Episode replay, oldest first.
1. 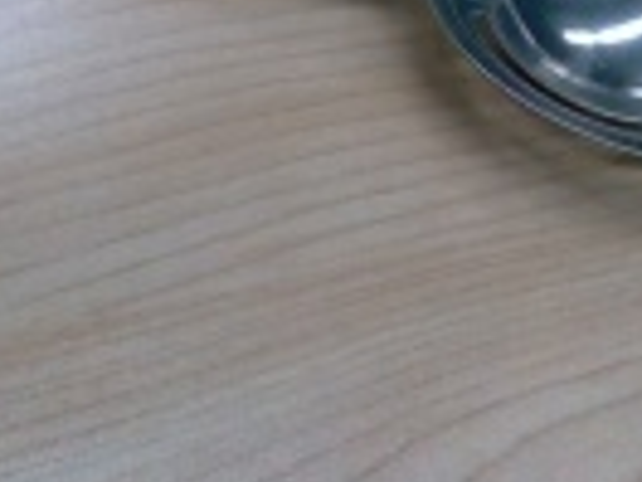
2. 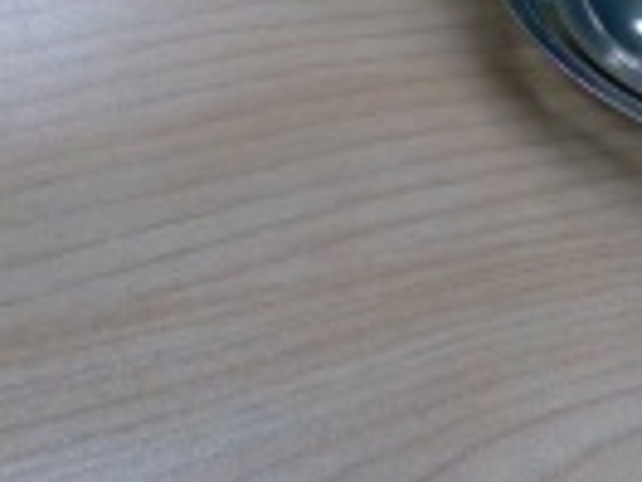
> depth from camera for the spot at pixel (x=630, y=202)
approximately 17 cm
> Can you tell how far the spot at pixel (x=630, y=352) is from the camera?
approximately 15 cm
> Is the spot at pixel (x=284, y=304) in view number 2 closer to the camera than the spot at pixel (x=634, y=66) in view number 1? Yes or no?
yes
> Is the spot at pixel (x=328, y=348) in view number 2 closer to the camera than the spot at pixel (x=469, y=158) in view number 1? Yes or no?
yes
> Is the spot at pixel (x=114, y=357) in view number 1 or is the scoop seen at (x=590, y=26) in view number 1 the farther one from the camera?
the scoop seen at (x=590, y=26) in view number 1
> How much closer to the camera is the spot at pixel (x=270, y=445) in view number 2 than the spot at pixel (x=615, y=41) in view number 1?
7 cm
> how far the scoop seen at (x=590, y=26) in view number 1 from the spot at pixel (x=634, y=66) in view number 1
approximately 1 cm
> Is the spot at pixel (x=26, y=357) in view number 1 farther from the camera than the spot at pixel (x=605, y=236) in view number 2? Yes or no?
no
